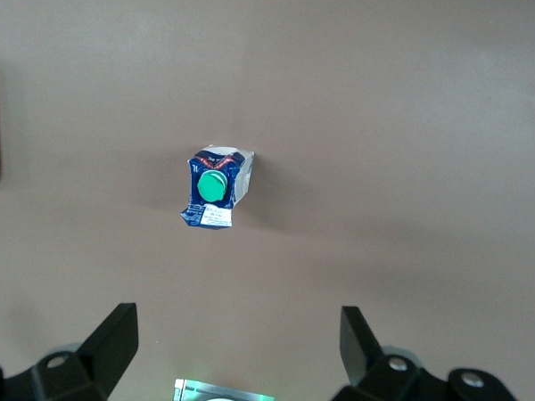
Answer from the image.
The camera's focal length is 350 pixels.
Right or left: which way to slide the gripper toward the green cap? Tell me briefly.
Relative to my fingers, the green cap is on my left.
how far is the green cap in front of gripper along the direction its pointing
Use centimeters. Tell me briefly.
To be level with the green cap, the gripper must still advance 22.3 cm.
